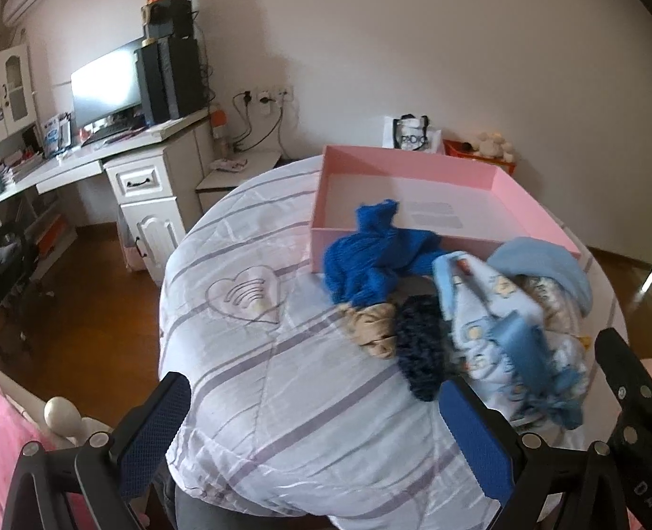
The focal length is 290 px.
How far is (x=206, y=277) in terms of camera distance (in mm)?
252

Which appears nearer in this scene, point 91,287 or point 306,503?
point 306,503

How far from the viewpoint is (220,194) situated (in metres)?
1.232

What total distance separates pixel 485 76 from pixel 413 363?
1.681 meters

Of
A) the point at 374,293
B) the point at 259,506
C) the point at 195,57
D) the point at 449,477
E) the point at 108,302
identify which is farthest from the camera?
the point at 108,302

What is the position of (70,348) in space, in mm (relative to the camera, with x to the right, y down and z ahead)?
(-1237, 372, 991)

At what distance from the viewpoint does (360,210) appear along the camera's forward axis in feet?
0.724

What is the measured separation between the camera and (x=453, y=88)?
4.071ft

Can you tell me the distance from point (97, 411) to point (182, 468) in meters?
0.984

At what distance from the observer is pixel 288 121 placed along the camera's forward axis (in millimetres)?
1398

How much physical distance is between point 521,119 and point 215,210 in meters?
1.764

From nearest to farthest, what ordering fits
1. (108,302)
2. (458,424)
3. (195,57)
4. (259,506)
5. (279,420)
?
(458,424)
(279,420)
(259,506)
(195,57)
(108,302)

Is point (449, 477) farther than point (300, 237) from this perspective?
No

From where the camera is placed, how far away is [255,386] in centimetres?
17.9

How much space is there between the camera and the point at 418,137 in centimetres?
127.3

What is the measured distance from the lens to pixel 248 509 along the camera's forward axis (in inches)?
8.84

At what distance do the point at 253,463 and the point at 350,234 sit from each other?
176 millimetres

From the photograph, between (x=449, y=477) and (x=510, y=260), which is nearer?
(x=449, y=477)

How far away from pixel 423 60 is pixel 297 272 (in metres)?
1.481

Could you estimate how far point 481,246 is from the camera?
22.2 centimetres

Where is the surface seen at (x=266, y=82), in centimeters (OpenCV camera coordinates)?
(-28.7, -92.4, 126.3)

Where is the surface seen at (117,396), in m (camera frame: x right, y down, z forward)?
(-0.805, 0.489, 0.845)

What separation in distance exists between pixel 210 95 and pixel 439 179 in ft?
4.506
